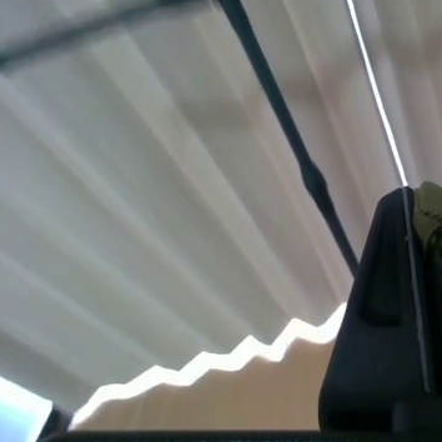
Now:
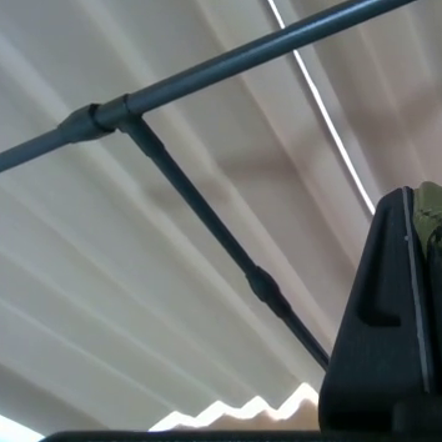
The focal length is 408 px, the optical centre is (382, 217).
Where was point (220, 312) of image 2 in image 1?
[224, 246]
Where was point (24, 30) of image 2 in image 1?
out of view
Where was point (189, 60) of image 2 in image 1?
out of view
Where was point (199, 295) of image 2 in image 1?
[204, 227]
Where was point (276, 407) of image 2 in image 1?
[267, 349]
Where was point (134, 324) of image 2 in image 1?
[132, 258]
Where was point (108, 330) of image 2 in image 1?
[102, 266]
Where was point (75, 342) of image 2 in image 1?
[64, 281]
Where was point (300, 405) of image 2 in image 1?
[291, 345]
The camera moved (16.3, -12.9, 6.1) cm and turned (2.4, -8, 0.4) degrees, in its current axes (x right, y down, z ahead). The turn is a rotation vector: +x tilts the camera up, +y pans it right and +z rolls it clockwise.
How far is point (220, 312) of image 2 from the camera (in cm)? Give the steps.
In image 1: (224, 246)
Lens distortion: small
With the camera's turn undone = (224, 246) rotated by (-2.4, 8, -0.4) degrees = (286, 263)
Parallax in x = 286 - 220 = 66 px
Pixels from centre = 286 - 382 = -96 px
Depth = (focal length · move right - pixels from centre · move ahead) / parallax = (408 · 16.3 - (-96) · 6.1) / 66 = (6650.4 - (-585.6)) / 66 = 7236 / 66 = 109.6 cm
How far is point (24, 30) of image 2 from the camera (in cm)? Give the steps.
In image 1: out of view, so can't triangulate
Estimated depth ≈ 62.0 cm
